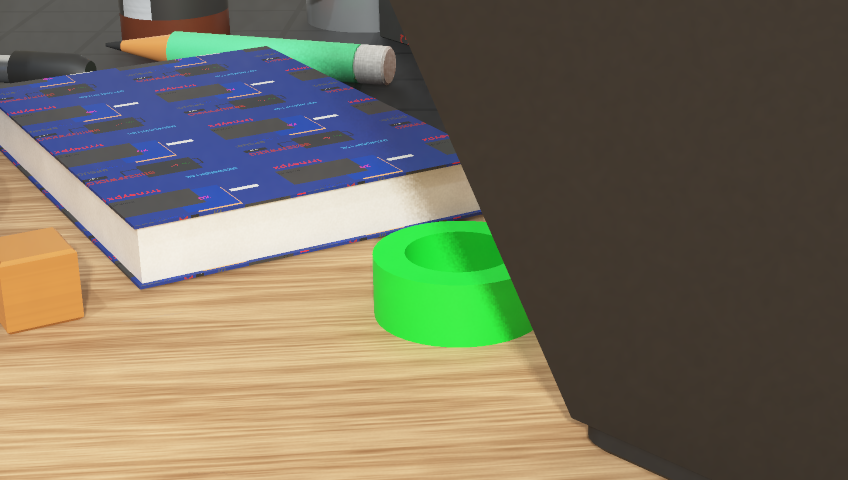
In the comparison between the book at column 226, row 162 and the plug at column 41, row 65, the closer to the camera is the book.
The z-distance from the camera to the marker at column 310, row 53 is 67 cm.
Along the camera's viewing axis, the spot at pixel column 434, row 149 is 51 cm out.
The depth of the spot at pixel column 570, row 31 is 25 cm.
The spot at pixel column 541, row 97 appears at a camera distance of 27 cm.
